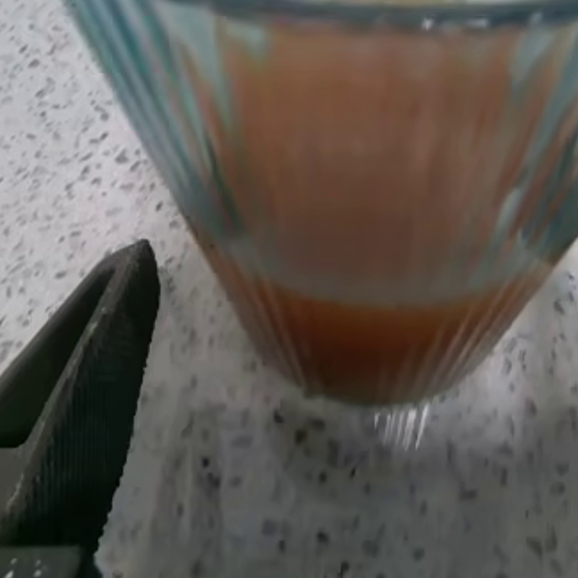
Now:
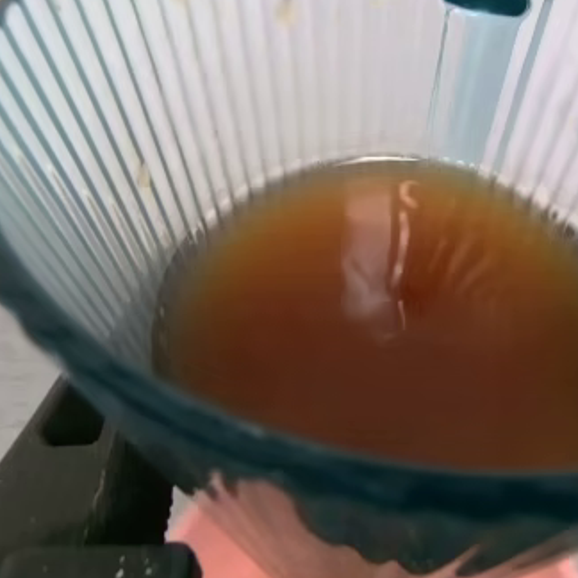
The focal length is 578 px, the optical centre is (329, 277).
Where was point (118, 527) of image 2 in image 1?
on the gripper
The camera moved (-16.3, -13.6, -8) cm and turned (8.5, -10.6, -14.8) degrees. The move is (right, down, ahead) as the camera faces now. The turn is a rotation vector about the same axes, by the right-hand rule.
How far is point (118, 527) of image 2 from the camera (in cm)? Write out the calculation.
In image 1: it moves with the camera, so can't triangulate
Estimated depth ≈ 7.2 cm
